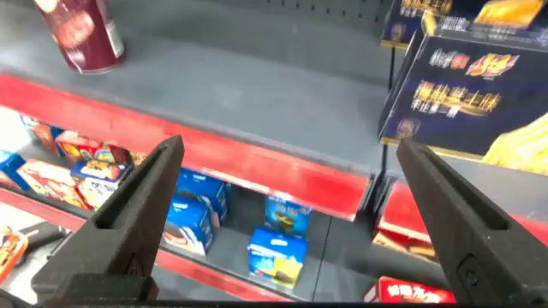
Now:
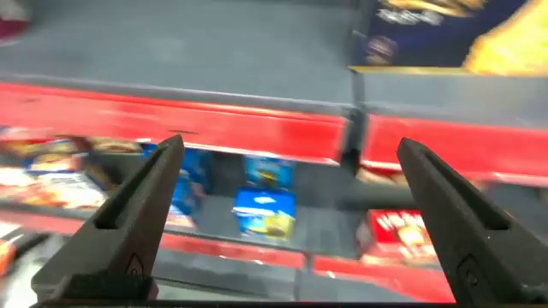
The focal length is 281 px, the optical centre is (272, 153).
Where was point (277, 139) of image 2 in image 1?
[304, 186]
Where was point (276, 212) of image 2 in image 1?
[287, 257]
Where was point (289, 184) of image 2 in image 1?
[304, 233]
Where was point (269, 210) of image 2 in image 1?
[281, 253]
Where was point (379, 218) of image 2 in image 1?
[390, 285]
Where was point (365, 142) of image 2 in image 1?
[382, 204]
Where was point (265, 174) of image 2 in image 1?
[283, 218]
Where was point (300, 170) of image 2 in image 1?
[317, 222]
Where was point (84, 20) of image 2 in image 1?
[164, 61]
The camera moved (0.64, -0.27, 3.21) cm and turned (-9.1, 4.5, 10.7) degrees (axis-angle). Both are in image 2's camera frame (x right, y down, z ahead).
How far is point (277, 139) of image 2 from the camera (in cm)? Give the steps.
Match in image 1: (304, 186)
Lens distortion: small
With the camera's turn undone = (304, 186) rotated by (9.1, -4.5, -10.7) degrees = (283, 137)
Parallax in x = 283 − 277 = 6 px, too small to triangulate
Depth by eye ≈ 22.6 cm
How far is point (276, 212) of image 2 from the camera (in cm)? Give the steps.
Match in image 1: (287, 257)
Lens distortion: small
With the camera's turn undone = (287, 257) rotated by (9.1, -4.5, -10.7) degrees = (279, 206)
Parallax in y = 206 − 212 = -6 px, too small to triangulate
Depth by eye ≈ 45.3 cm
